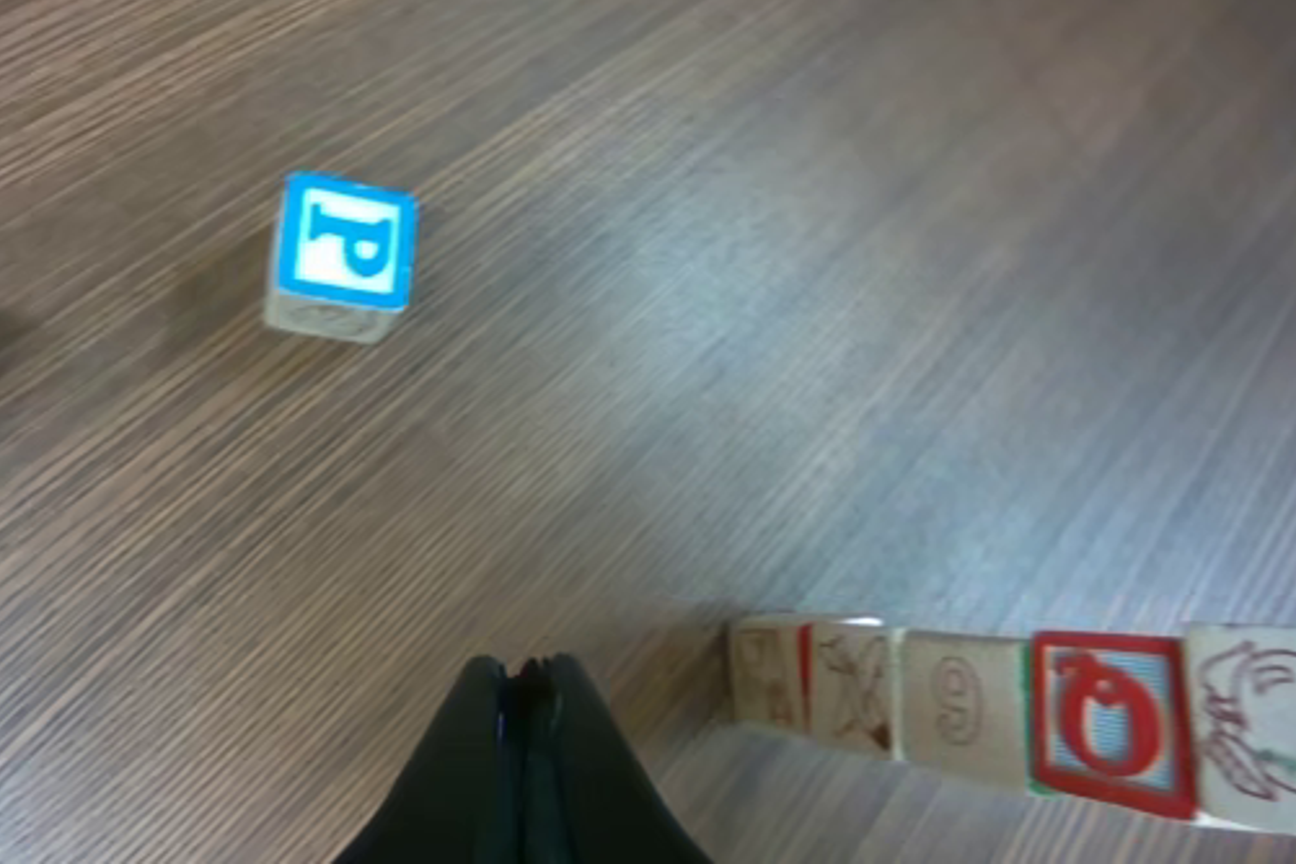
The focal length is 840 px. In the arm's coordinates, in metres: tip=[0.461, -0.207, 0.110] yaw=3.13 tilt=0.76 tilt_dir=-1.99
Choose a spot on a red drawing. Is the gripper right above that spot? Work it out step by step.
Red drawing: pixel (1279, 694)
Going straight down, the gripper lands at: (350, 641)
Offset right in the image: about 0.120 m
Offset up in the image: about -0.004 m
Image right, in the arm's axes = (cos(yaw), sin(yaw)) = (cos(3.13), sin(3.13)) = (-1.000, 0.012)
Image up, in the arm's axes = (-sin(yaw), cos(yaw)) = (-0.012, -1.000)
Move = offset right * image right + offset up * image up = 0.120 * (-1.000, 0.012) + (-0.004) * (-0.012, -1.000) = (-0.120, 0.005) m
Goal = tip + move = (0.461, -0.207) + (-0.120, 0.005) = (0.341, -0.202) m
Length of the move = sqrt((-0.120)^2 + 0.005^2) = 0.120 m
Lined up (within 0.02 m)? 0.120 >= 0.02, so no
